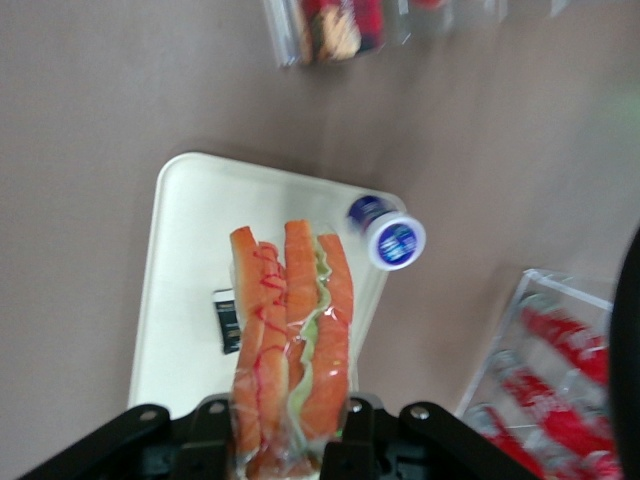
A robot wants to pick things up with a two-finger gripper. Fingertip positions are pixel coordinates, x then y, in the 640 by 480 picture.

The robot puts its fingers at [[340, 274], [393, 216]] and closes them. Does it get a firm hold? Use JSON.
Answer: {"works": false, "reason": "finger_hits_object"}

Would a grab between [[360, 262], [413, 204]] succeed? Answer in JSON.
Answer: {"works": true}

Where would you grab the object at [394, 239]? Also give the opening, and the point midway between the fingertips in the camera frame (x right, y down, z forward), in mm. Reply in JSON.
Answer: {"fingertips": [[357, 259], [412, 204]], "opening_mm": 79, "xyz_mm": [61, -8, 391]}

